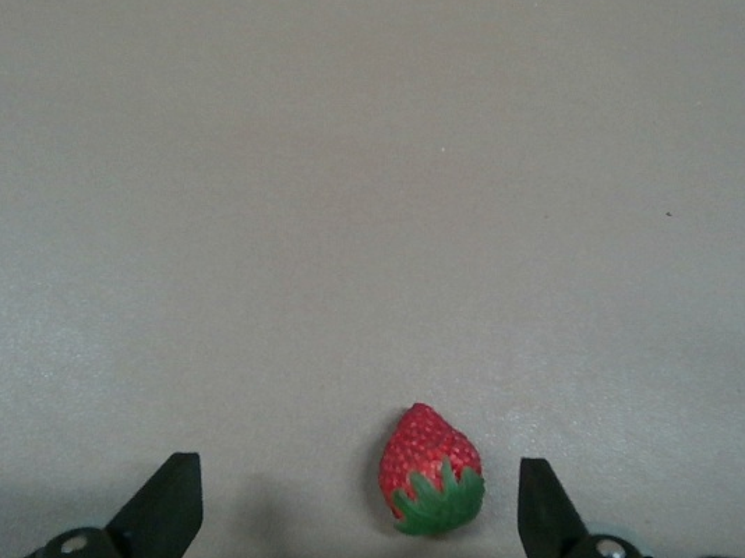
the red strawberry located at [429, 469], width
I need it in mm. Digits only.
30
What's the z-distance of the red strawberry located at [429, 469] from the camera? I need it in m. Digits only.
0.151
